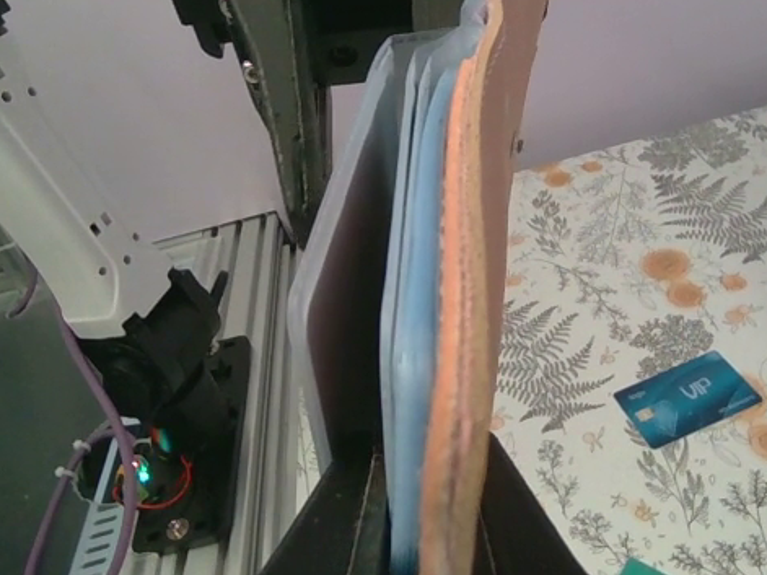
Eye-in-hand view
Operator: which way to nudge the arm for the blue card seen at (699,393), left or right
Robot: right
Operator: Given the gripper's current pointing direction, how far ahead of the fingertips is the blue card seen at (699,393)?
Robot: 323mm
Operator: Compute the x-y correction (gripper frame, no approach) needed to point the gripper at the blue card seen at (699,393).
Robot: 188mm to the right and 248mm down
